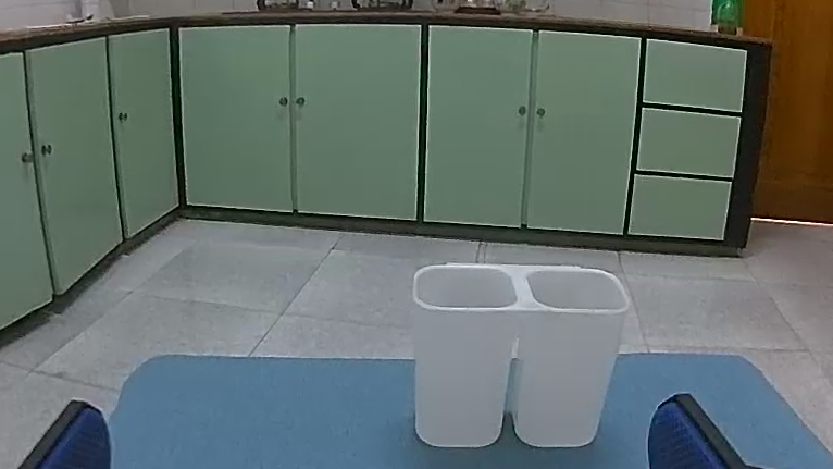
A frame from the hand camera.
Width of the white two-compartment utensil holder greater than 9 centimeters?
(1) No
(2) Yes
2
